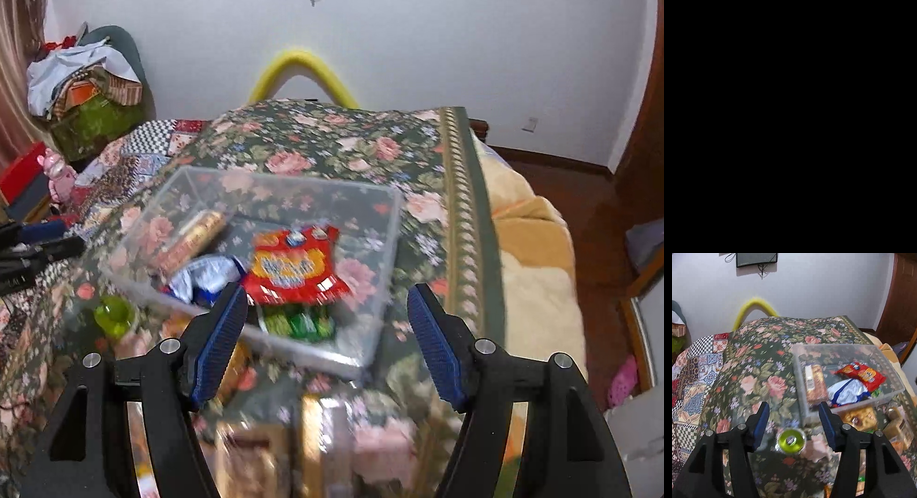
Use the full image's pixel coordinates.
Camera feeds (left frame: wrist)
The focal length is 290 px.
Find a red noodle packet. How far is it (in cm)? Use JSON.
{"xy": [294, 268], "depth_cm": 24.2}
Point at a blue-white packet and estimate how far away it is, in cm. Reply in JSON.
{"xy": [208, 277], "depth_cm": 22.0}
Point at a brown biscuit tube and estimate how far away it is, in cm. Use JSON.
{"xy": [199, 235], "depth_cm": 28.8}
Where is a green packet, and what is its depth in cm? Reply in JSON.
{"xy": [297, 322], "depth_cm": 22.5}
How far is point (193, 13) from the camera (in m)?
1.044
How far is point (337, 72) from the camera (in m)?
1.244
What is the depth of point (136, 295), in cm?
23.5
